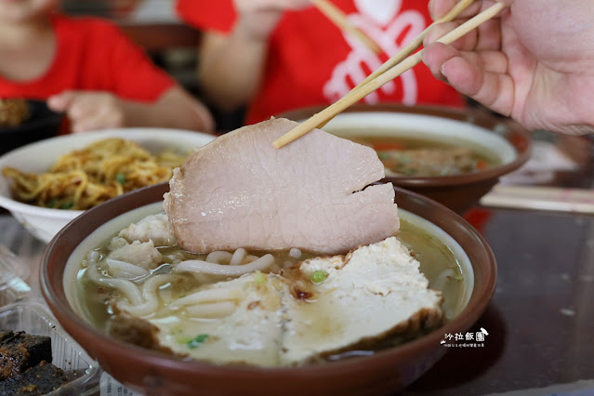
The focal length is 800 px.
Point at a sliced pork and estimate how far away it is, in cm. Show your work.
Pixel: (280, 193)
Opposite edges: (168, 193), (393, 193)
Size in the image = 393 − 168 = 225 px
True size ≈ 9.8 cm
Distance from the camera = focal length × true size ÷ size in the image = 800 × 9.8 ÷ 225 = 34.8 cm
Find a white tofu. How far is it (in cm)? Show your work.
Pixel: (310, 310)
Opposite edges: (163, 340), (439, 293)
Size in the image = √((439 − 163)² + (340 − 293)²) = 280 px
True size ≈ 10.6 cm
Distance from the camera = focal length × true size ÷ size in the image = 800 × 10.6 ÷ 280 = 30.3 cm
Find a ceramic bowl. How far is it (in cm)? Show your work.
Pixel: (439, 130)
Opposite edges: (279, 115), (522, 164)
Size in the image = √((522 − 279)² + (164 − 115)²) = 248 px
True size ≈ 16.3 cm
Distance from the camera = focal length × true size ÷ size in the image = 800 × 16.3 ÷ 248 = 52.6 cm
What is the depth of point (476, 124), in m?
0.528
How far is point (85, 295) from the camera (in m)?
0.320
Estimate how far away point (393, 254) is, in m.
0.329
